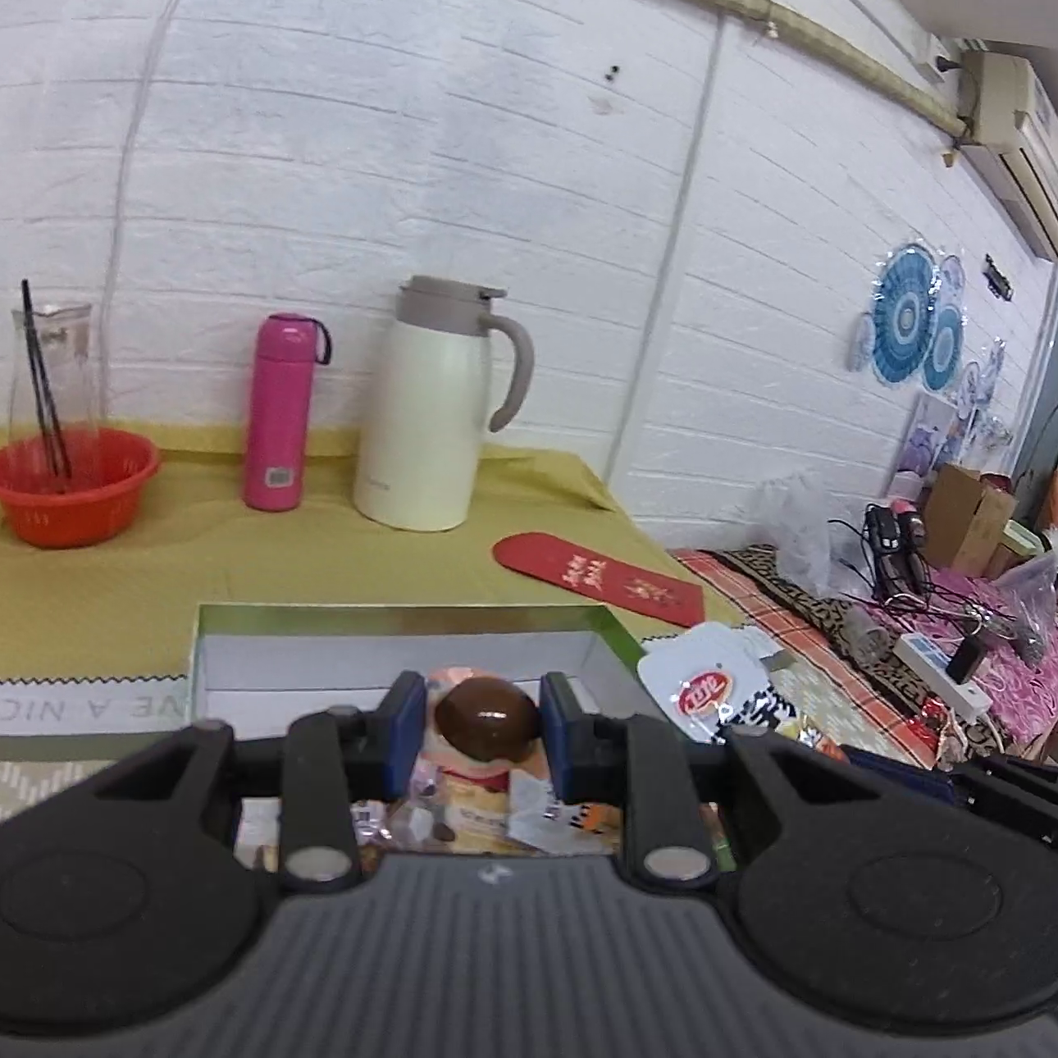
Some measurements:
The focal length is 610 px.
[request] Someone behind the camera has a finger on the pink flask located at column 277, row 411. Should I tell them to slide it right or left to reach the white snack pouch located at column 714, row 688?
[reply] right
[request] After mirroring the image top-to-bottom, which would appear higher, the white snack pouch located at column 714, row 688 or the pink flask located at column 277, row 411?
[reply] the white snack pouch
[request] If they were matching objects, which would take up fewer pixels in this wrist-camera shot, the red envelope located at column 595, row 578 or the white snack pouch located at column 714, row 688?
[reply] the red envelope
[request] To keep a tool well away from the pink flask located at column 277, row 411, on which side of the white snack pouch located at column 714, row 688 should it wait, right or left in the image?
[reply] right
